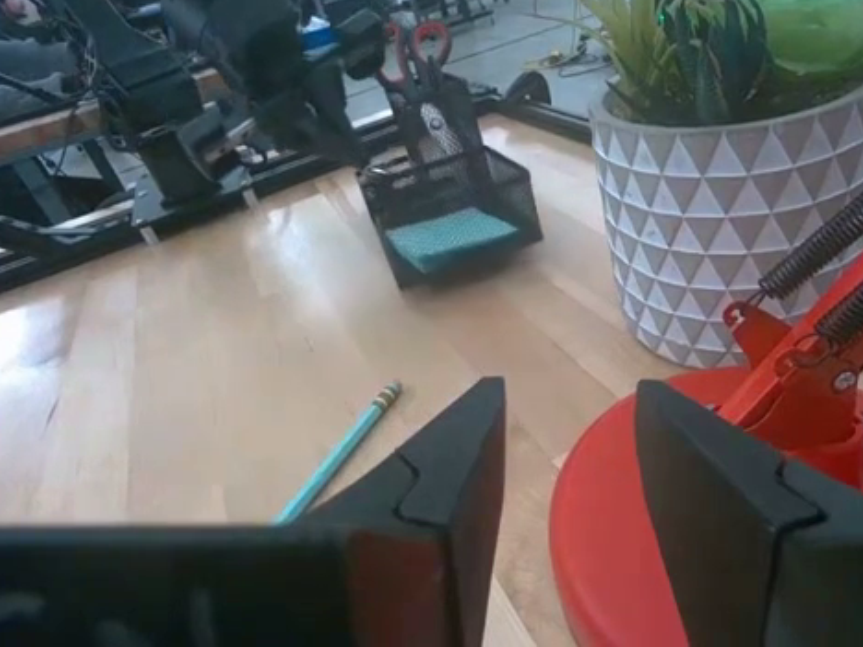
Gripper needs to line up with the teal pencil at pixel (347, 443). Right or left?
left
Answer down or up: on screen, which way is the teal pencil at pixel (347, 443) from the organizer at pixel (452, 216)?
down
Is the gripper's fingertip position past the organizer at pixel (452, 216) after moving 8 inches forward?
no
